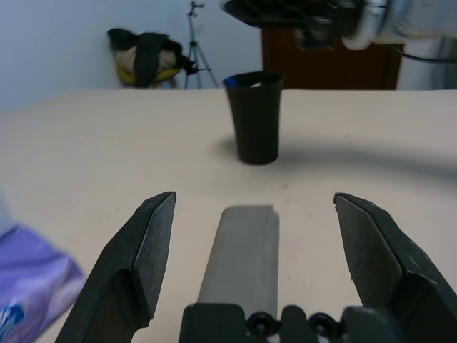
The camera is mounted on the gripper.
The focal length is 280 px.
longest extent of the tall black cylindrical cup @ [254, 92] (cm) = 12.9
camera range to the tall black cylindrical cup @ [254, 92] (cm) = 33.2
width (the tall black cylindrical cup @ [254, 92]) (cm) = 6.2
